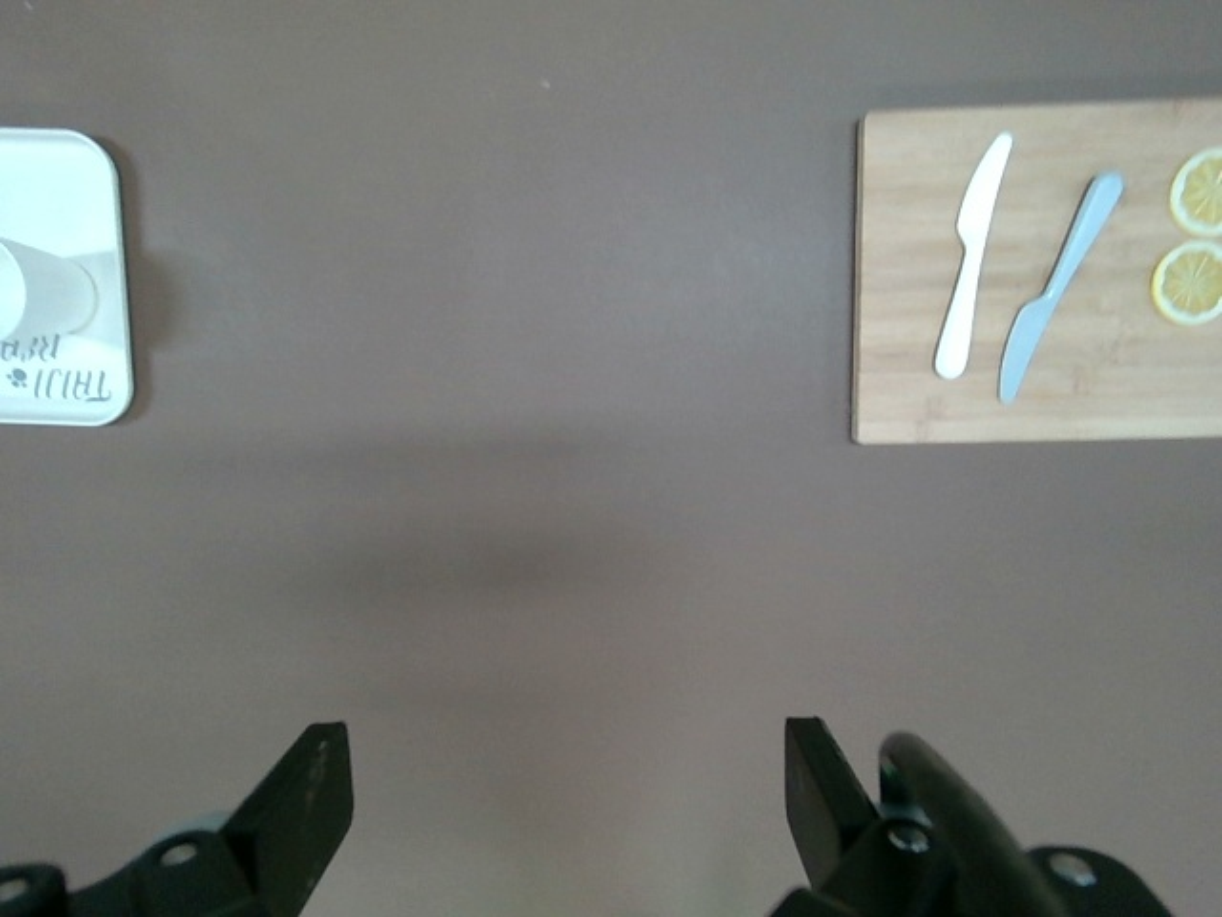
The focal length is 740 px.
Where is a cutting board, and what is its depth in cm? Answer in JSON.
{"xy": [1117, 373], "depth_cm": 54.4}
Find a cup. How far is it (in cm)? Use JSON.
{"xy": [48, 295], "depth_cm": 51.7}
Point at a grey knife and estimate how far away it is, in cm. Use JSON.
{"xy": [1100, 199], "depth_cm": 52.2}
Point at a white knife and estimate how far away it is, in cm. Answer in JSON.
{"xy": [978, 205], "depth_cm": 52.7}
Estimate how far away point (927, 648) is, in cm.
59.7
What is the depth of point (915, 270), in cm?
53.7
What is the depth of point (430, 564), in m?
0.597
